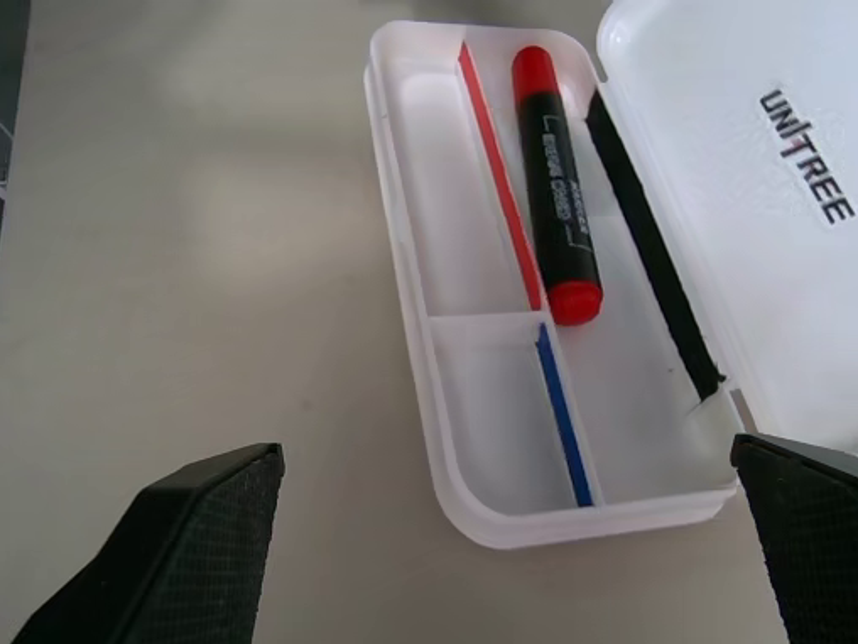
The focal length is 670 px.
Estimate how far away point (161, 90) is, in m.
0.240
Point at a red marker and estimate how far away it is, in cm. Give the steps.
Location: (561, 240)
Edges: (527, 191), (578, 180)
Span in pixels = √((578 - 527)² + (191 - 180)²) = 52 px
True span ≈ 1.7 cm
Depth = focal length · true span / span in pixels = 670 · 1.7 / 52 = 21.9 cm
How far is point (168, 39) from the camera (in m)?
0.254
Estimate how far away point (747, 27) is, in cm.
21.5
